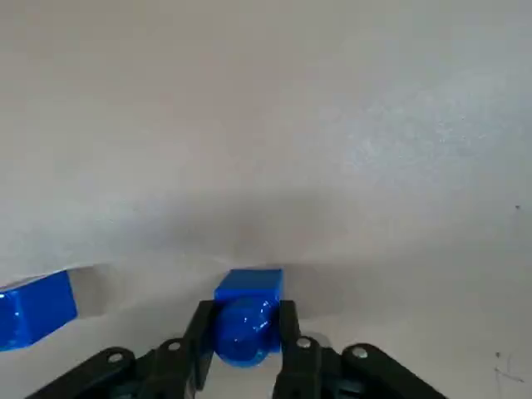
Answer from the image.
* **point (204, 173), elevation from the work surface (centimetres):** 0
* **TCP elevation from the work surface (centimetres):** 3
